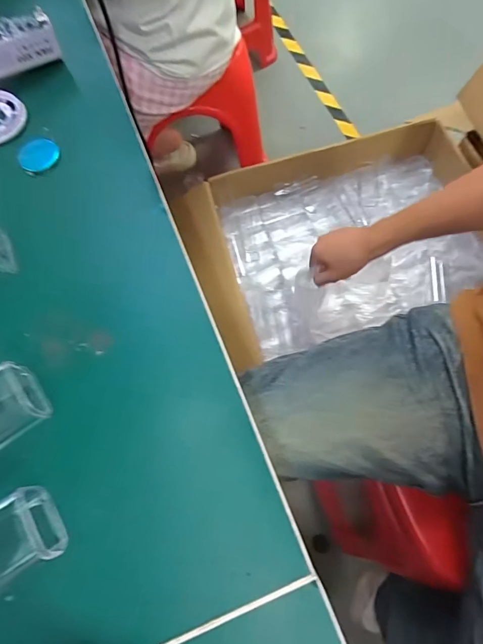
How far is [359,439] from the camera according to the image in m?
0.40

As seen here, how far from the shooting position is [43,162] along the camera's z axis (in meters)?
0.31

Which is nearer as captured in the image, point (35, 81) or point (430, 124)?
point (35, 81)

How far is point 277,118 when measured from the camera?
1.24 m

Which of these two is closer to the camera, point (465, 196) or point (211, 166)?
point (465, 196)

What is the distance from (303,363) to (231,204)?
0.52m

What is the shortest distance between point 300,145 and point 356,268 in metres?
0.84

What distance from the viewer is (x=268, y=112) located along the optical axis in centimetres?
123.5

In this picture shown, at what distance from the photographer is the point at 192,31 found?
1.866ft

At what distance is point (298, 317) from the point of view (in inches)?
30.81

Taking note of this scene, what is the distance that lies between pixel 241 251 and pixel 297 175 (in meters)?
0.21

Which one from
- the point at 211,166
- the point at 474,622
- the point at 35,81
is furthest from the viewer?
the point at 211,166

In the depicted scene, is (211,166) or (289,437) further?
(211,166)

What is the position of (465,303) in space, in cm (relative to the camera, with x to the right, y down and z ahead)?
(24.7, -2.0, 41.7)

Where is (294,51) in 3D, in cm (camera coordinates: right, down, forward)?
(18.9, -95.7, 133.8)

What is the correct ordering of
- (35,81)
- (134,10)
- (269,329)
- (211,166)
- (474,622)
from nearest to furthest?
(35,81), (474,622), (134,10), (269,329), (211,166)

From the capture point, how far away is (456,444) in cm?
38.8

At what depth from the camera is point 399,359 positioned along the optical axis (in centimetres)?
39.8

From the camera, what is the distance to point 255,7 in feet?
4.35

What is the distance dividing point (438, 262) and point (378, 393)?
499 millimetres

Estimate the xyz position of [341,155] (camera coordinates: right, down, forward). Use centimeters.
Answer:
(21.3, -35.3, 80.4)

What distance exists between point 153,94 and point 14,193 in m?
0.42

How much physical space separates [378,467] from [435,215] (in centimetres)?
29.9
